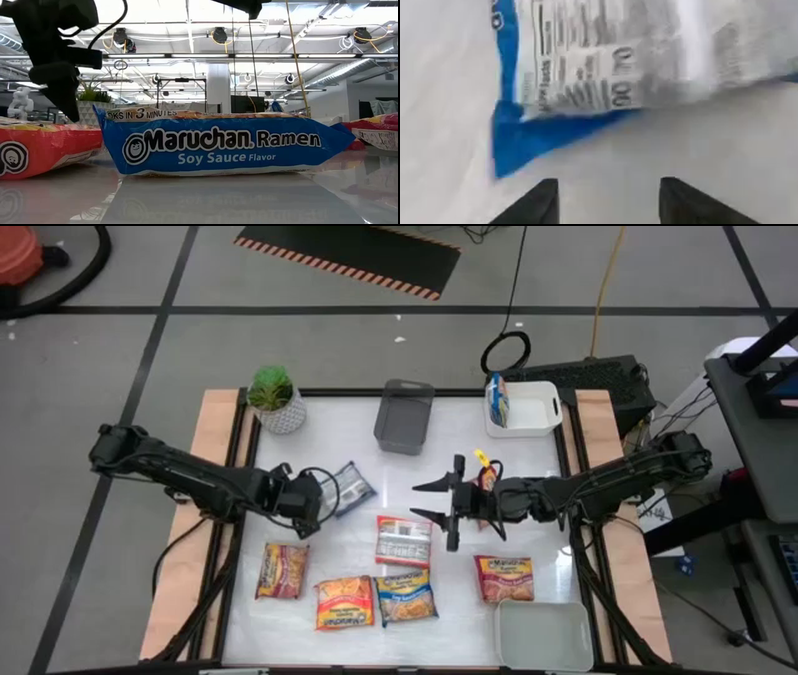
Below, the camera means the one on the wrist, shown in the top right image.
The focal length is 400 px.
At what distance from the camera does the spot at pixel [540, 202] appear, in m?
Answer:
0.085 meters
At what distance from the camera does the spot at pixel [549, 136] appear, in m?
Answer:
0.151 meters
At what distance from the camera does the spot at pixel [693, 182] appear, in m?
Answer:
0.155 meters
At what distance from the camera does the spot at pixel [792, 0] appear, in m?
Answer:
0.157 meters
